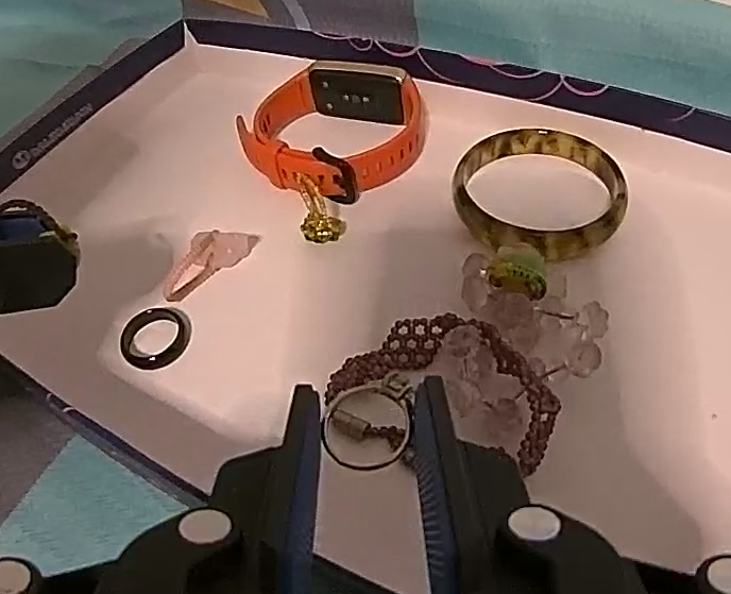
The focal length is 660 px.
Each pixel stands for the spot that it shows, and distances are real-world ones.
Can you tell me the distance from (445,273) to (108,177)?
0.498ft

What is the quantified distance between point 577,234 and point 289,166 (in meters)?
0.10

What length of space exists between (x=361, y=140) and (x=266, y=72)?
0.07 metres

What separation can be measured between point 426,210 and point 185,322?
91 millimetres

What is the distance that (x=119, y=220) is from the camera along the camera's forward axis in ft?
0.79

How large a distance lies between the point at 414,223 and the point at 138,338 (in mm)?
100

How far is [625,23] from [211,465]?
244 millimetres

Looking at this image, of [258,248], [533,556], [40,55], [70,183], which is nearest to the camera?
[533,556]

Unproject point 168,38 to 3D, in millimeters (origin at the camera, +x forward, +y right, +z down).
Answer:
(292, -98, -126)

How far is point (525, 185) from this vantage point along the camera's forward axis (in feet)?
0.75

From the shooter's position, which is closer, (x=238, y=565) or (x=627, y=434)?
(x=238, y=565)

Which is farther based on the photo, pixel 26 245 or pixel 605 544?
pixel 26 245

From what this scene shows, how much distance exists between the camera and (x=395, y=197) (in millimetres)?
232

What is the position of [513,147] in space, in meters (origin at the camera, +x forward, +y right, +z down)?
(0.239, 0.057, -0.057)

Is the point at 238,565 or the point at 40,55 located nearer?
the point at 238,565

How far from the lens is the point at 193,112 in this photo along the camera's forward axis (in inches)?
11.29

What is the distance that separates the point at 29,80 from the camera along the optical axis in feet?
1.13

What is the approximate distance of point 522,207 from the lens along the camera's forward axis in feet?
0.73

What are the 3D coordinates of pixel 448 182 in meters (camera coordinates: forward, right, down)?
(0.235, 0.031, -0.042)

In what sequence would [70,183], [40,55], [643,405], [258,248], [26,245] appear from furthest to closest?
[40,55], [70,183], [258,248], [643,405], [26,245]

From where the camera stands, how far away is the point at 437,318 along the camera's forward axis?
7.24 inches

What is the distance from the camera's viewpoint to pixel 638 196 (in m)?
0.22

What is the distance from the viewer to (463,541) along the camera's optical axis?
0.08m
